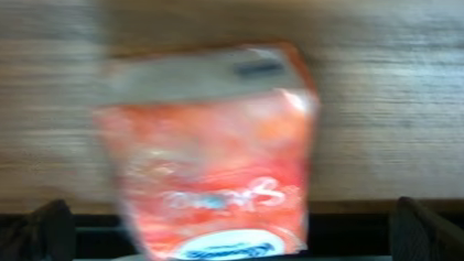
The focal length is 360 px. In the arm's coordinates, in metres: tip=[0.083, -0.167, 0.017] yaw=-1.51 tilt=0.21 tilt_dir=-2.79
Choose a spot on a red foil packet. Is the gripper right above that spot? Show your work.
Red foil packet: pixel (205, 117)
Where the gripper would land: (229, 201)
Error right in the image ~ -0.005 m
Error up in the image ~ 0.029 m
Image right, in the arm's axes = (cos(yaw), sin(yaw)) = (cos(-1.51), sin(-1.51)) = (0.061, -0.998)
Image up, in the arm's axes = (-sin(yaw), cos(yaw)) = (0.998, 0.061)
Move = error right * image right + error up * image up = -0.005 * (0.061, -0.998) + 0.029 * (0.998, 0.061) = (0.029, 0.007) m
Target = tip + move = (0.083, -0.167) + (0.029, 0.007) = (0.112, -0.160) m
Length of the move = sqrt(0.029**2 + 0.007**2) = 0.030 m
Lined up (within 0.02 m)? 0.030 >= 0.02, so no
